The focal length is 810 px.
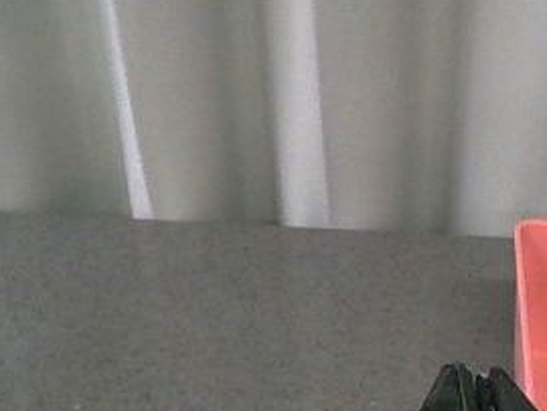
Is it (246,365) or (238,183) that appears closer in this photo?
(246,365)

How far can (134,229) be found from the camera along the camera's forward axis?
0.737 meters

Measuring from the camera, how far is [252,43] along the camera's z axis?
26.60 inches

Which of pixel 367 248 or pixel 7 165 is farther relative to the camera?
pixel 7 165

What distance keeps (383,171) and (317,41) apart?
139mm

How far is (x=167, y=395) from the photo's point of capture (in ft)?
1.774

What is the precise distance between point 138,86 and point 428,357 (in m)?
0.317

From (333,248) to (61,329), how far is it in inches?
8.88

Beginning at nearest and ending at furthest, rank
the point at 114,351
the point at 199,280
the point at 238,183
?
the point at 114,351
the point at 199,280
the point at 238,183

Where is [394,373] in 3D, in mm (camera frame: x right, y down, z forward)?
(82, 114, 541)

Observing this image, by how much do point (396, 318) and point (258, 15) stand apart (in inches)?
10.49

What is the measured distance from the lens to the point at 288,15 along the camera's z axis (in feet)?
2.032

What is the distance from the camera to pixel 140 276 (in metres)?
0.670

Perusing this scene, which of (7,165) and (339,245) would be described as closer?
(339,245)

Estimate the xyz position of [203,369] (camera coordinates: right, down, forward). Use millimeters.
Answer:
(-46, 112, 563)

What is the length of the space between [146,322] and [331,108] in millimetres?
217

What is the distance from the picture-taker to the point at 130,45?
0.650 meters

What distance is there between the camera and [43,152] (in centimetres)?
76.3

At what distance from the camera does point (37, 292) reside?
659mm

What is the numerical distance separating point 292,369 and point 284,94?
228 millimetres

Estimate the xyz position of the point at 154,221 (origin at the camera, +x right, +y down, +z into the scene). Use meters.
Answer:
(-0.104, 0.015, 0.749)

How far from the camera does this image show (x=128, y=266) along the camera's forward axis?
0.686 meters

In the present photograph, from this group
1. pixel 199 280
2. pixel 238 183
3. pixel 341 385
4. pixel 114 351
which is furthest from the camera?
pixel 238 183
